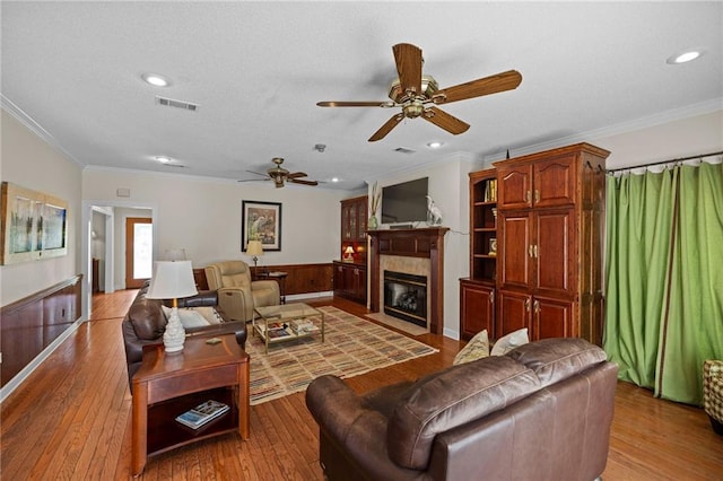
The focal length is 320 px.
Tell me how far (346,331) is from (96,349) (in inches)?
123

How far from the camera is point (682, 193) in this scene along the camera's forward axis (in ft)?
9.32

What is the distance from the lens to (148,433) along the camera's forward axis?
213 centimetres

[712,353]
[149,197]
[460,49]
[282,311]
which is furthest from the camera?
[149,197]

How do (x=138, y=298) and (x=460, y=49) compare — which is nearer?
(x=460, y=49)

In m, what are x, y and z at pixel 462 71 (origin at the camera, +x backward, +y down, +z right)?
(-2.29, -1.19, 0.71)

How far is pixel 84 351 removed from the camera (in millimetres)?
3873

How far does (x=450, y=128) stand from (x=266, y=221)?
5222 mm

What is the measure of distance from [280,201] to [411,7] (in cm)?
589

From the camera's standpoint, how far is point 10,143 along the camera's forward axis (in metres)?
2.93

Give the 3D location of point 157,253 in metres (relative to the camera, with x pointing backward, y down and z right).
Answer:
(-5.87, 0.24, -3.70)

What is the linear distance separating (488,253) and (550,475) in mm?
3416

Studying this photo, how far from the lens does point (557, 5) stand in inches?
64.3

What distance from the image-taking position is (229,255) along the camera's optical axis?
663cm

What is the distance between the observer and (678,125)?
2.96 metres

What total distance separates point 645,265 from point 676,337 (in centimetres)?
66

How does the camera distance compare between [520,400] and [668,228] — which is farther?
[668,228]

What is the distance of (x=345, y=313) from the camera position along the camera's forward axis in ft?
19.3

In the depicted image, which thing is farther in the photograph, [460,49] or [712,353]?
[712,353]

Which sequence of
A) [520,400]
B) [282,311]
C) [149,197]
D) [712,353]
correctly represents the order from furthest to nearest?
[149,197], [282,311], [712,353], [520,400]

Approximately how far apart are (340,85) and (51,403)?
3503mm

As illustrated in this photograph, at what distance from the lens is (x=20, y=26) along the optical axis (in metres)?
1.80

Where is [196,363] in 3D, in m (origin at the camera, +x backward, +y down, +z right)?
(-2.09, 0.79, -1.07)
